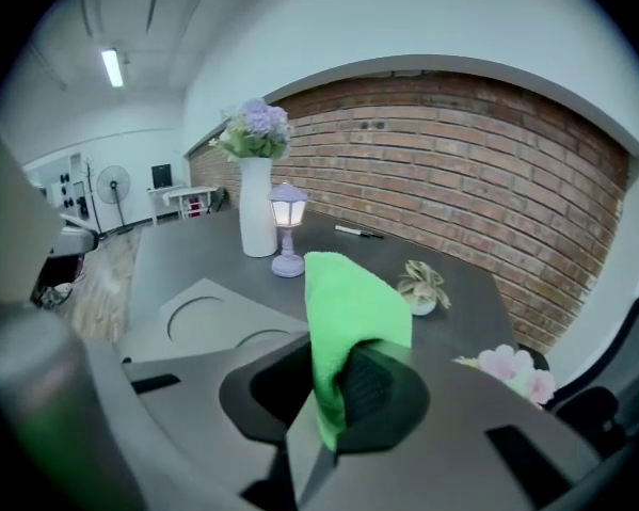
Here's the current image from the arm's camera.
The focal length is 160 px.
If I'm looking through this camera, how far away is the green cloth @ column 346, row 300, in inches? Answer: 3.7 inches
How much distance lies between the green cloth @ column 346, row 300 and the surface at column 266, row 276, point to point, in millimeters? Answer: 272 millimeters
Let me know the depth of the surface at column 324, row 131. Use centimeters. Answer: 68.1 centimeters
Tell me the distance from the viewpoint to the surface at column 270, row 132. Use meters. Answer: 0.237 meters
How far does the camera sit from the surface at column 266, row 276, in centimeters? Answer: 33.3 centimeters
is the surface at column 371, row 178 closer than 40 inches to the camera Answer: Yes
